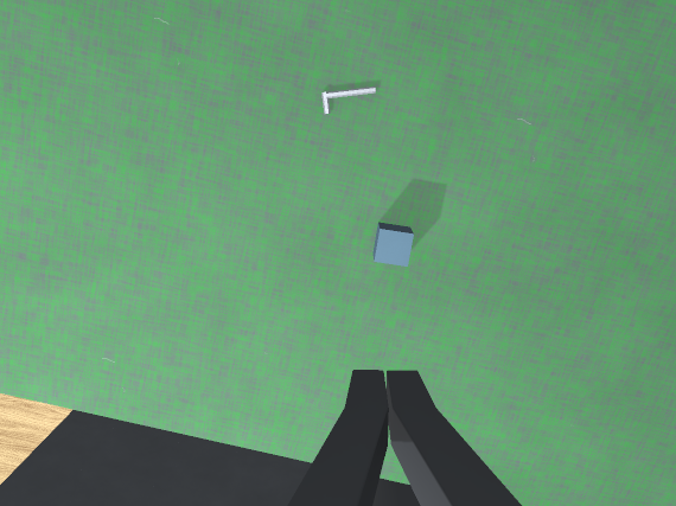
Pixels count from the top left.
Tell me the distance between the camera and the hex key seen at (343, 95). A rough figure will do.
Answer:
~30cm
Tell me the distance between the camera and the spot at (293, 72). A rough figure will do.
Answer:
~30cm
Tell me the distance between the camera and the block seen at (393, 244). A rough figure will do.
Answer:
~31cm
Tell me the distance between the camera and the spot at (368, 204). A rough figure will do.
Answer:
~32cm
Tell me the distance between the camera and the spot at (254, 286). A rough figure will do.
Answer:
~34cm
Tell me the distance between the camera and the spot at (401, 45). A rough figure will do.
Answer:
~30cm
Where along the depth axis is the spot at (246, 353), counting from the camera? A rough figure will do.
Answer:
~35cm
